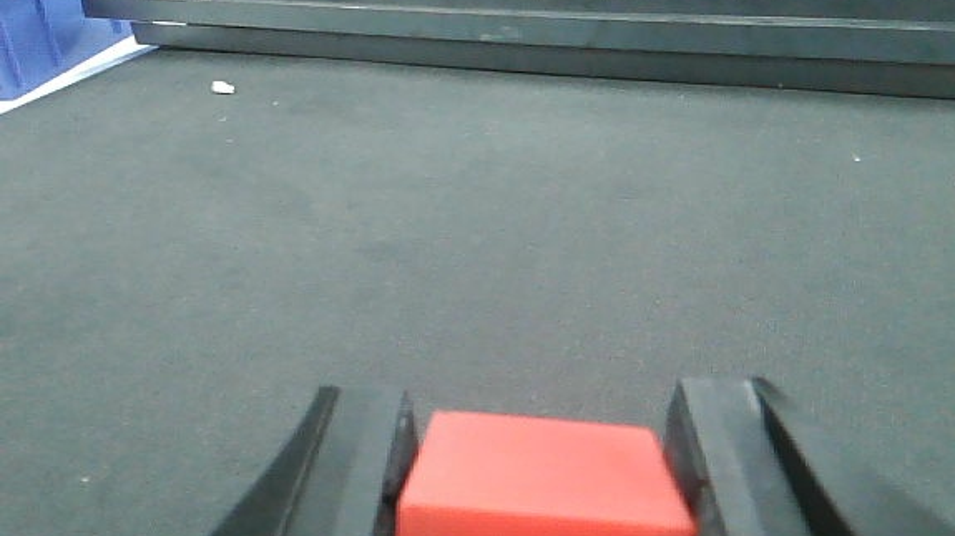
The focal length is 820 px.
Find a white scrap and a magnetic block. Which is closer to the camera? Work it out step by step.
White scrap: pixel (221, 90), depth ≈ 109.3 cm
Magnetic block: pixel (545, 530), depth ≈ 9.2 cm
Comparison: 9.2 < 109.3
Closer to the camera: magnetic block
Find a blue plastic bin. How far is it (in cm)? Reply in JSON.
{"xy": [60, 9], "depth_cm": 124.7}
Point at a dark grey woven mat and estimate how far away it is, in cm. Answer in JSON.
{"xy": [548, 226], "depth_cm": 72.2}
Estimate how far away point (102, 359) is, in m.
0.600
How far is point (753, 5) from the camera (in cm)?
112.1
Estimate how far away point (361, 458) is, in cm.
9.6
